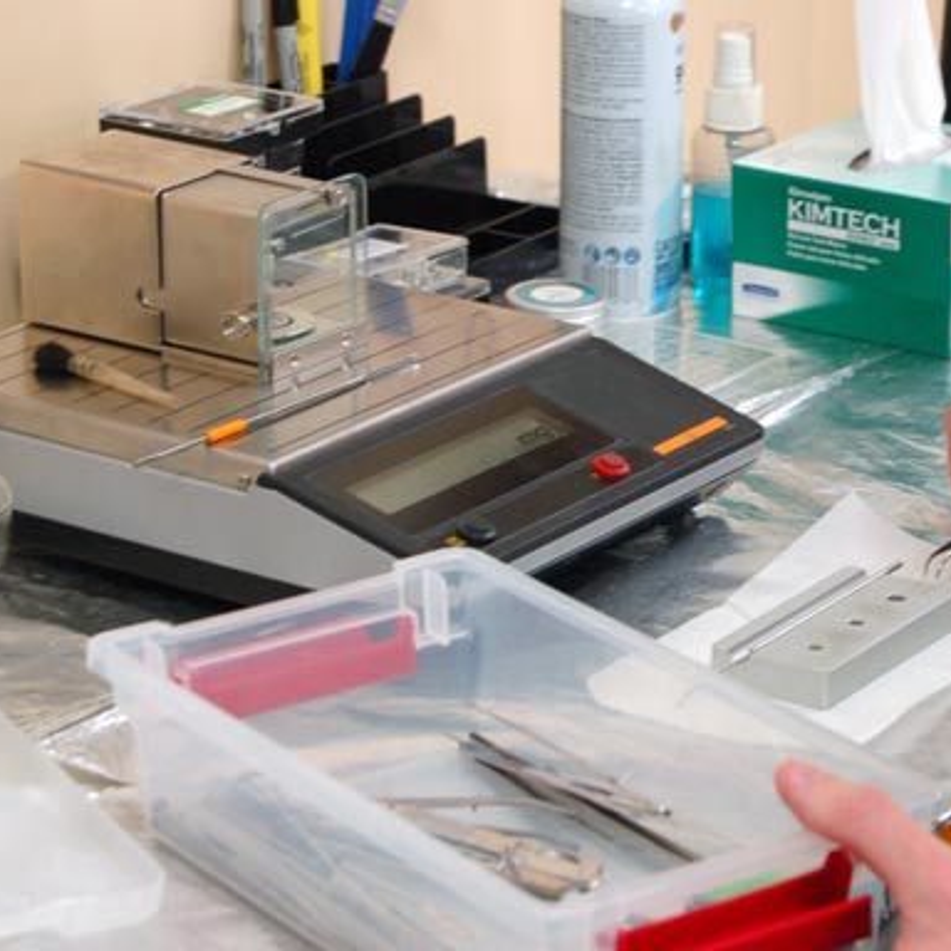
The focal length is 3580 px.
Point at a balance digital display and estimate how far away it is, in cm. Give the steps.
Location: (528, 461)
Opposite edges: (261, 481), (756, 427)
Apparent span = √((756 - 261)² + (481 - 427)²) = 498 px
Real span ≈ 17.4 cm
Distance from the camera = focal length · real span / apparent span = 3580 · 17.4 / 498 = 125.1 cm
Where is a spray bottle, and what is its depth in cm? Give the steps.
Location: (719, 159)
Opposite edges: (707, 303), (739, 23)
Apparent span = √((739 - 707)² + (303 - 23)²) = 282 px
Real span ≈ 12.1 cm
Distance from the camera = focal length · real span / apparent span = 3580 · 12.1 / 282 = 153.6 cm
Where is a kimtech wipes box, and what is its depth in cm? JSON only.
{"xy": [905, 238], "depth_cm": 144.6}
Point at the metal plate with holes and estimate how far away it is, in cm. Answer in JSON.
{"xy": [848, 642], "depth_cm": 119.3}
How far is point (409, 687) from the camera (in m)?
1.147
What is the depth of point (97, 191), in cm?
129.6
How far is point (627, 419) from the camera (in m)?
1.285
